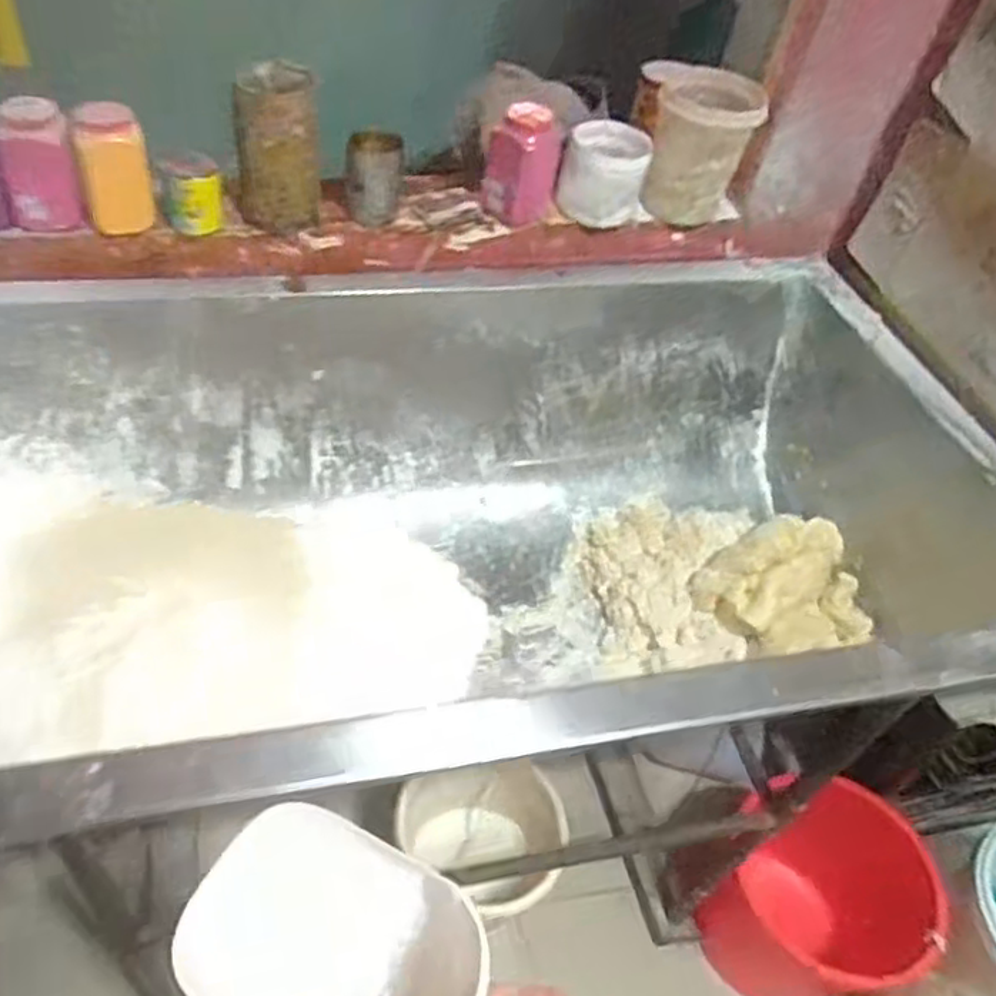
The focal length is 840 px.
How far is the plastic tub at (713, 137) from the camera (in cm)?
119.1
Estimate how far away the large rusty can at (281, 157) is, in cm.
106.6
